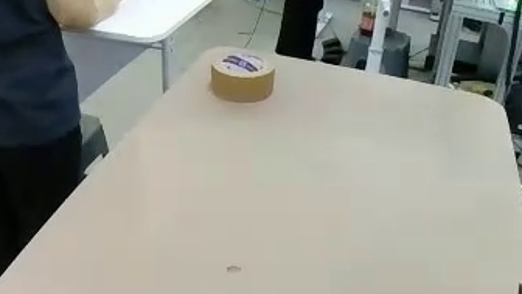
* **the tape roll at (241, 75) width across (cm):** 10
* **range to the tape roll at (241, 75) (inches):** 35
